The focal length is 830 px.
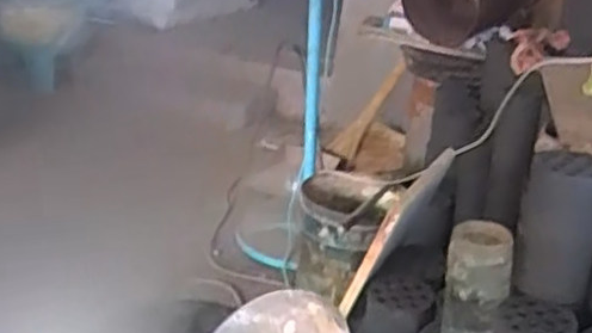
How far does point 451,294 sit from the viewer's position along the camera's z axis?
109.5cm

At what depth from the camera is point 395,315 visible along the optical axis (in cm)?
121.6

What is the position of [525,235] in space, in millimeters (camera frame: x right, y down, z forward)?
(301, 91, 1101)

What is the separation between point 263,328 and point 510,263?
672 mm

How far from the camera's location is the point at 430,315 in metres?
1.166

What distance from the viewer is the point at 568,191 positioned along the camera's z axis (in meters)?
1.057

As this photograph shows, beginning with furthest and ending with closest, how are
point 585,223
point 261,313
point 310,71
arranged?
point 310,71, point 585,223, point 261,313

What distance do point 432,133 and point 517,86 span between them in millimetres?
751

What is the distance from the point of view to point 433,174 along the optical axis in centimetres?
132.2

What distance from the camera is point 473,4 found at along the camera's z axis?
2.625 m

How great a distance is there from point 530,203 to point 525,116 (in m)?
0.755

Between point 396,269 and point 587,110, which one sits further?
point 587,110

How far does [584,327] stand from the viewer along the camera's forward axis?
103.8 centimetres

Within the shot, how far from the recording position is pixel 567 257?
1071 mm

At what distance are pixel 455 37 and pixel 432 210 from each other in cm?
91.8

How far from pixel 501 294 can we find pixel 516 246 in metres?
0.081

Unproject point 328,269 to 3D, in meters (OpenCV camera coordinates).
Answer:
(0.085, 0.267, 2.160)

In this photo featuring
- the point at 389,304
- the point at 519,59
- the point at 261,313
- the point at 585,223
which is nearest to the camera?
the point at 261,313

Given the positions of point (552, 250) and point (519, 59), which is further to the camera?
point (519, 59)

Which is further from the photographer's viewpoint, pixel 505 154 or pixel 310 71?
pixel 310 71

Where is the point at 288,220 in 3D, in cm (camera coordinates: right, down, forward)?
(-2.4, 16.5, 254.7)

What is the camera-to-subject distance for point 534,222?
1.090 meters

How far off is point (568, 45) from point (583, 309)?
1.199m
